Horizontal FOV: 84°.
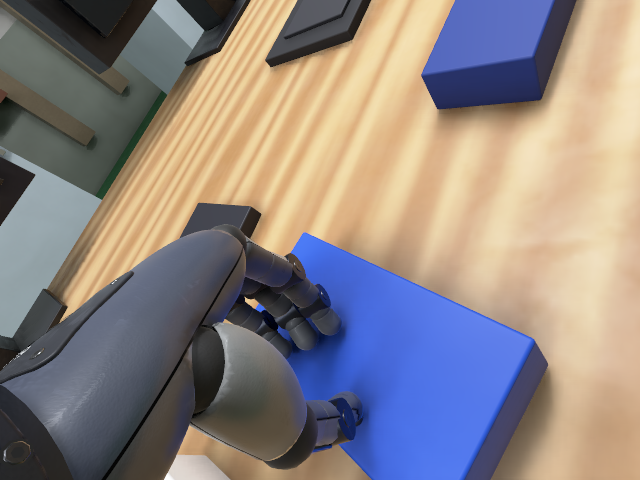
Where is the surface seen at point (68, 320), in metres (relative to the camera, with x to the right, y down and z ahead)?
(-0.062, 0.020, 0.087)

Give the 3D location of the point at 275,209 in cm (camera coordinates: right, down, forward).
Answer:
(-4.7, -3.2, 37.7)

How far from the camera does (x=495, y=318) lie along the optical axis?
0.206m

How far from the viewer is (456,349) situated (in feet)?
0.536

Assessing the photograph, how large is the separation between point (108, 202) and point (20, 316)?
1217 millimetres

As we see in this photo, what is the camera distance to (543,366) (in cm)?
17.3

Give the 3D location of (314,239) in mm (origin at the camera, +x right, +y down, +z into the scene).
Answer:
(-4, 0, 250)

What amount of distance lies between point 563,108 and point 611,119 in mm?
30

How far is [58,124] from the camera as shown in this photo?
3.072m

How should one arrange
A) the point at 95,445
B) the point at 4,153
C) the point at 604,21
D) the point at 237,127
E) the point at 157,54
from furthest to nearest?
the point at 157,54, the point at 4,153, the point at 237,127, the point at 604,21, the point at 95,445

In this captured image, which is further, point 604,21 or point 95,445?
point 604,21

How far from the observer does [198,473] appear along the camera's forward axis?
0.810 ft

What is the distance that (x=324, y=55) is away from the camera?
1.539 feet

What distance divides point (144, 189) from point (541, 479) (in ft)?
2.131

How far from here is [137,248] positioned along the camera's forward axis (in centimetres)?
53.2

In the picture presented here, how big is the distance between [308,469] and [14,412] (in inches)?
8.41

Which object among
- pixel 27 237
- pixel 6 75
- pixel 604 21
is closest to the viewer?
pixel 604 21

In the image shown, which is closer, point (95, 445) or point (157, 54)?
point (95, 445)

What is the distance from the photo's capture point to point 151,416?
0.235 ft

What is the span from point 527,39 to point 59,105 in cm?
394.1

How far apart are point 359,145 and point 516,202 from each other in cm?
16.1

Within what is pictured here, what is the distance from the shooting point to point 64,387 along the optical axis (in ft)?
0.220

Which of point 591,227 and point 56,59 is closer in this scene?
point 591,227
